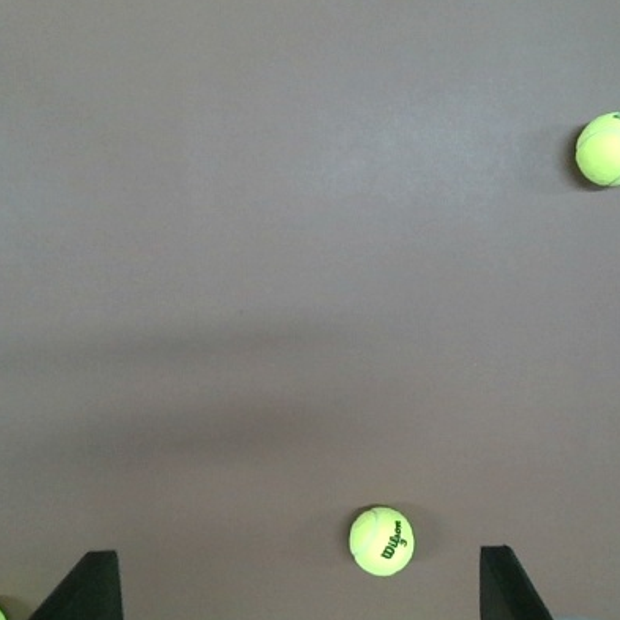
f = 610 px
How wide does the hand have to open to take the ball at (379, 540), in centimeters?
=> 6.9 centimeters
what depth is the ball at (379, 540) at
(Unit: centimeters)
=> 62.0 centimeters
